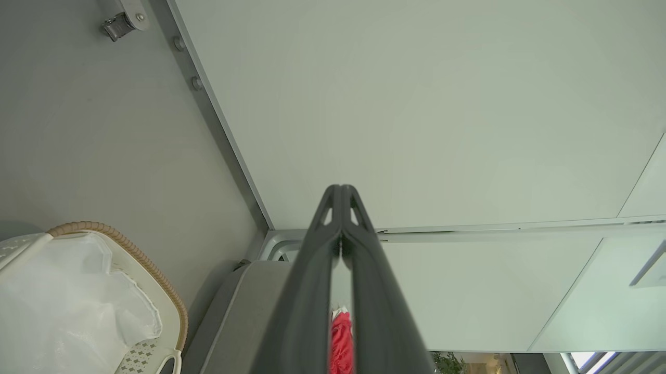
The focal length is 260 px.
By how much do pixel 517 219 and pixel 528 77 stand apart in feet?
1.519

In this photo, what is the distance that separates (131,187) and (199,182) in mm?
194

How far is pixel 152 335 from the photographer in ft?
1.372

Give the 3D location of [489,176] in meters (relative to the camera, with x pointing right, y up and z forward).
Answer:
(0.448, 0.006, 0.717)

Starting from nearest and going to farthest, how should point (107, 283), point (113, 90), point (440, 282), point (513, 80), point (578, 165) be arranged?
1. point (107, 283)
2. point (113, 90)
3. point (513, 80)
4. point (578, 165)
5. point (440, 282)

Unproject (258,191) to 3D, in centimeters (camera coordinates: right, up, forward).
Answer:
(-24.8, -4.3, 84.7)

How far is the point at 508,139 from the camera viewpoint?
0.643 m

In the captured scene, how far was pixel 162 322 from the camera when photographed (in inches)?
16.98

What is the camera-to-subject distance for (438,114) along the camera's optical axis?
0.631 metres

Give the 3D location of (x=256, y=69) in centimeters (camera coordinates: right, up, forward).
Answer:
(-18.7, 26.7, 61.6)

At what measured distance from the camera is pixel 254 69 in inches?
24.29

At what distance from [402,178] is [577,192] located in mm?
511

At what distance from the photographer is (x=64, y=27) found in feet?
1.301

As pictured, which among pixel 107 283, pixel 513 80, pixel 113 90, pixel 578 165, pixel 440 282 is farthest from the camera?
pixel 440 282

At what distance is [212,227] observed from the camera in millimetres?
730

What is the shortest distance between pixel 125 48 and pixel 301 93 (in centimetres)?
38.4

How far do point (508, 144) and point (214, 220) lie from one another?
84.4 centimetres

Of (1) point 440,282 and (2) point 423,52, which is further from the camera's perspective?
(1) point 440,282

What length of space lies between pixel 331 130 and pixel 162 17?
0.503m

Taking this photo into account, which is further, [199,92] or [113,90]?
[199,92]

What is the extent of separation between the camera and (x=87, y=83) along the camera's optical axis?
434 millimetres

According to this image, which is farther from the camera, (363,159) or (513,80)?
(363,159)

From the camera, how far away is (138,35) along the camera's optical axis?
0.537 metres
